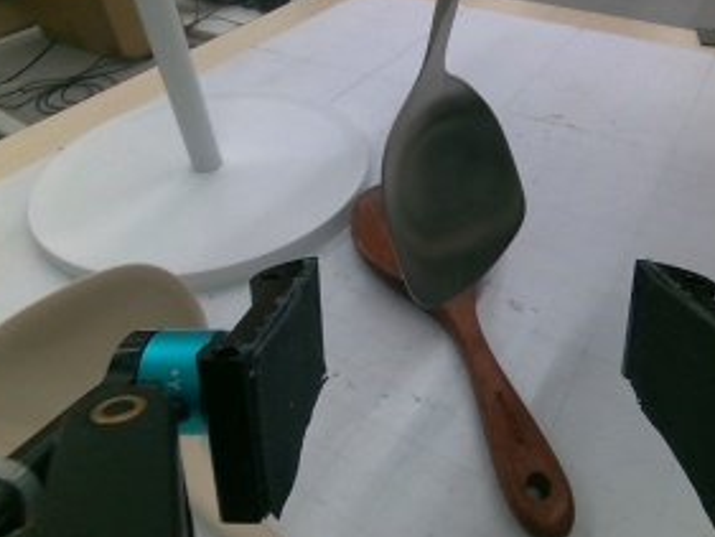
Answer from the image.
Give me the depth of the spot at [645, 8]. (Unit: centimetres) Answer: 232.2 cm
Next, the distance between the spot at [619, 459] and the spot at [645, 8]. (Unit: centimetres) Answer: 271.7 cm
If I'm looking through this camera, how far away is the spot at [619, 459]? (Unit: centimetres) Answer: 20.9 cm
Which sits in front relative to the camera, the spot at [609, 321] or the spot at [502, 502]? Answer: The spot at [502, 502]
